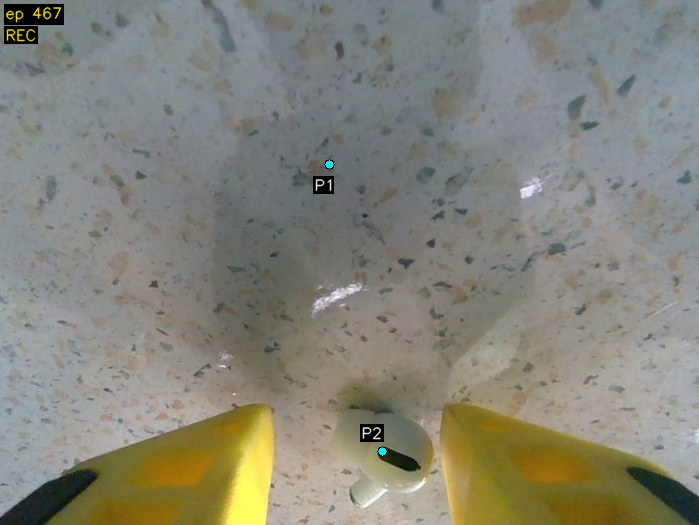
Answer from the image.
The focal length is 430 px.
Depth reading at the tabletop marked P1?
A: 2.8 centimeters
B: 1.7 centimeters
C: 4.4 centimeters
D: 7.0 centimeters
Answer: D: 7.0 centimeters
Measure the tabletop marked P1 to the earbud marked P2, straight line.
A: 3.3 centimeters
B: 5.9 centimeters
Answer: B: 5.9 centimeters
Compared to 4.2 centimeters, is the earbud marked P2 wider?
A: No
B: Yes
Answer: A: No
